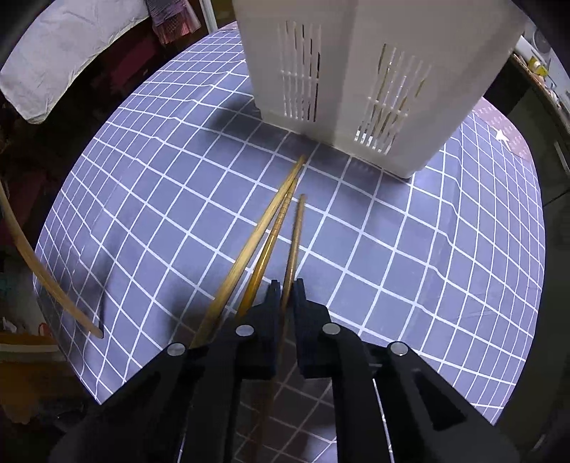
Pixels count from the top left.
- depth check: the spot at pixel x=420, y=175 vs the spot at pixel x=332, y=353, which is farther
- The spot at pixel x=420, y=175.
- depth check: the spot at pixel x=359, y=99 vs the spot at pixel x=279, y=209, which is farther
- The spot at pixel x=279, y=209.
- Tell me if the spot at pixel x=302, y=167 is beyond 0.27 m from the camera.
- Nope.
